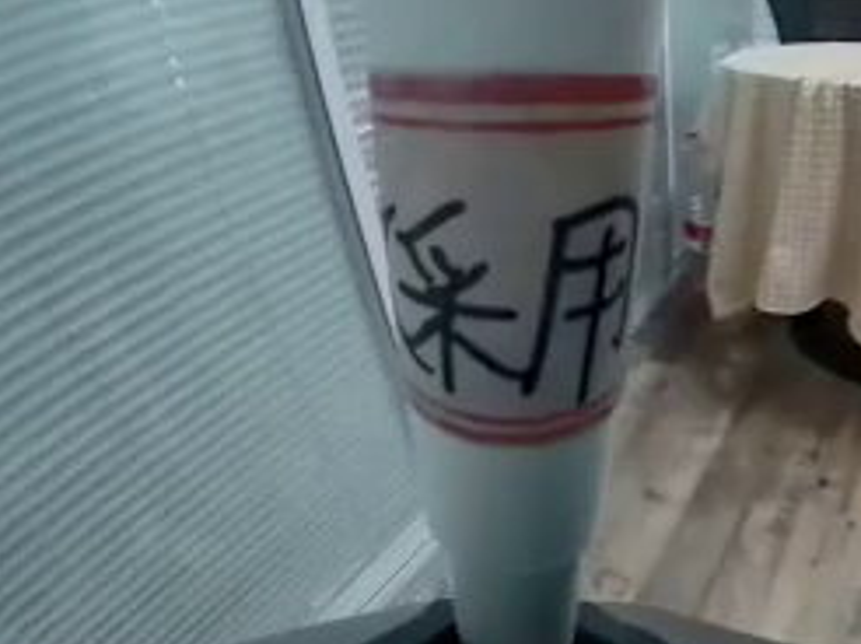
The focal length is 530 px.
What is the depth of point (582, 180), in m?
0.05
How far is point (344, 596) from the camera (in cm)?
86.4
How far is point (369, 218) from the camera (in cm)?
71.0
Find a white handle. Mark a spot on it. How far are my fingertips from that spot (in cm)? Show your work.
Where the fingertips would meet: at (545, 589), depth ≈ 11.0 cm
White handle: at (505, 162), depth ≈ 4.6 cm
Ahead = object depth - fingertip depth = 4.6 - 11.0 = -6.4 cm
Right of the fingertips ≈ -0.8 cm
Down from the fingertips ≈ -7.0 cm
Straight-line distance = sqrt(ahead^2 + right^2 + down^2) = sqrt((-6.4)^2 + (-0.8)^2 + (-7.0)^2) = 9.5 cm
